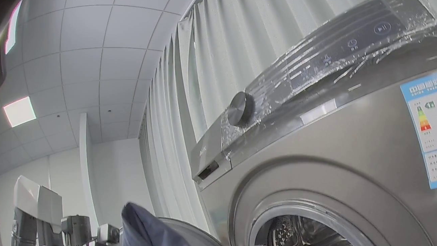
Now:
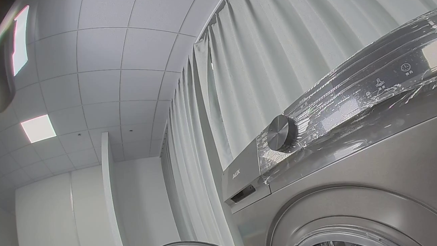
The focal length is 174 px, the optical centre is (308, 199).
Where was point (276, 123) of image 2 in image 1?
[236, 99]
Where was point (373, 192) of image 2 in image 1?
[320, 166]
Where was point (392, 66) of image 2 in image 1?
[340, 42]
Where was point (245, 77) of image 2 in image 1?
[225, 57]
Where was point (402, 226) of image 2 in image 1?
[349, 200]
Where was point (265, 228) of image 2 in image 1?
[228, 205]
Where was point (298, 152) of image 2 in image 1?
[254, 127]
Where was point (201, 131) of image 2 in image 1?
[179, 112]
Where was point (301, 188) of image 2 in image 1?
[257, 162]
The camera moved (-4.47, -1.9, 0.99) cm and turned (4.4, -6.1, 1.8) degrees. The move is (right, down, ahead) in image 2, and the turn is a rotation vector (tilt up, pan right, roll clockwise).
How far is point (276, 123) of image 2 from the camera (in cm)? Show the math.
Match in image 1: (236, 99)
Lens distortion: too large to triangulate
Depth by eye ≈ 27.0 cm
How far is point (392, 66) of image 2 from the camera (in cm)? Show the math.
Match in image 1: (340, 42)
Lens distortion: too large to triangulate
Depth by eye ≈ 15.5 cm
